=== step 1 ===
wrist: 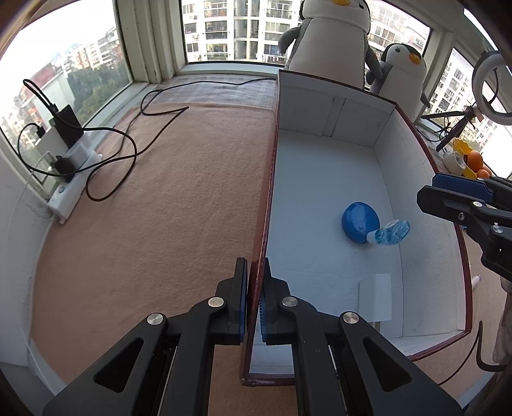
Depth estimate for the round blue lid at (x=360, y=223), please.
Estimated at 19.8 cm.
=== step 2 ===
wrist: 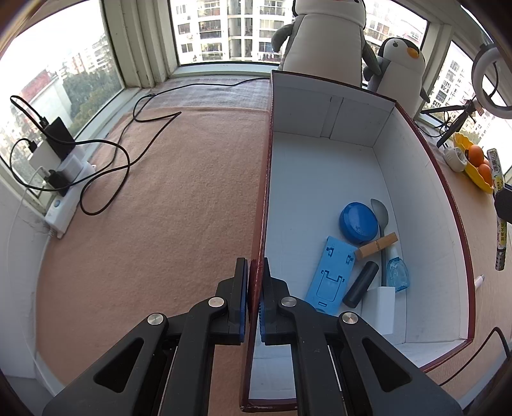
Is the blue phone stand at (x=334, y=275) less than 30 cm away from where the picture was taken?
yes
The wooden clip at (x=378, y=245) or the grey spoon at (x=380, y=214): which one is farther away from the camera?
The grey spoon is deeper.
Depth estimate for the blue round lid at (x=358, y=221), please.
I'd say 19.7 cm.
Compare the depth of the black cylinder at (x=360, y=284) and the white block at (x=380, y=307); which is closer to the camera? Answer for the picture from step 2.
It's the white block.
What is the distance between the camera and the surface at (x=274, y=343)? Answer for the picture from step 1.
I'd say 6.6 cm.
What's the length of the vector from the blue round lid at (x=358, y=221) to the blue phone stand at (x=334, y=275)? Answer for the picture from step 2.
Straight line: 6.7 cm.
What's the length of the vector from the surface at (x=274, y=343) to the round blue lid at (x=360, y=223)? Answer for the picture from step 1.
They're about 17.8 cm apart.
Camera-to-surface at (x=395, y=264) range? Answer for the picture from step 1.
Somewhere near 19.0 cm.
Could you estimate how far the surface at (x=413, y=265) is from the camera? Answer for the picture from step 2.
It's roughly 16.6 cm from the lens.
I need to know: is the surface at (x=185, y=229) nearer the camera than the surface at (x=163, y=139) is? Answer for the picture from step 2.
yes
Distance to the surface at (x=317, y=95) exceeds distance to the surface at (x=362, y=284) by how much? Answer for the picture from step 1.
Close to 6.2 cm.
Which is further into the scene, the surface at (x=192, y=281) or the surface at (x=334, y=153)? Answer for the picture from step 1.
The surface at (x=334, y=153) lies farther out.
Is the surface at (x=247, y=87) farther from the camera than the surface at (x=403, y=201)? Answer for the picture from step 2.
yes
